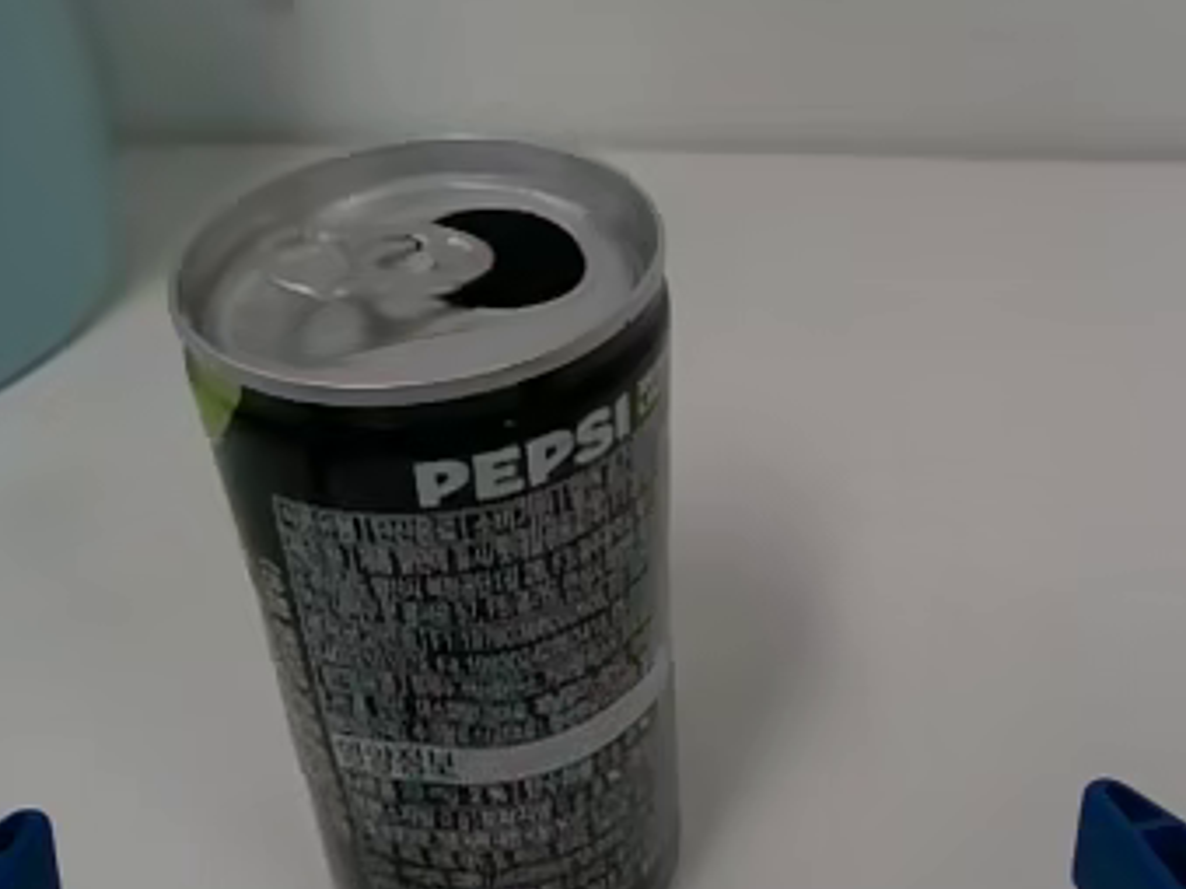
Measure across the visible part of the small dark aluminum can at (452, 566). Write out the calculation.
Physical size ≈ 4.7 cm
Edges: (250, 570), (666, 563)
Apparent size = sqrt((666 - 250)^2 + (570 - 563)^2) = 416 px
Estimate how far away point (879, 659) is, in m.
0.237
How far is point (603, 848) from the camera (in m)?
0.177
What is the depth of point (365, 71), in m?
0.408
